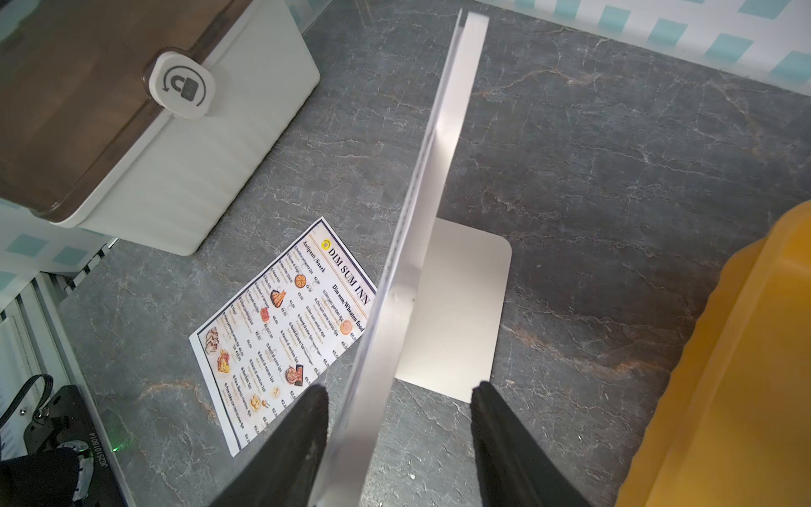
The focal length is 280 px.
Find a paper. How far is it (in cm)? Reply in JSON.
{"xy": [283, 330], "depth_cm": 31.6}
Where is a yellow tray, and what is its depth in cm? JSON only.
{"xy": [725, 449], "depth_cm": 20.5}
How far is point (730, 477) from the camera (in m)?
0.200
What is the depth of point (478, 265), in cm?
28.7
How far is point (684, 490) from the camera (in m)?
0.203
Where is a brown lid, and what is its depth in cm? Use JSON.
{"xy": [80, 51], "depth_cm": 22.3}
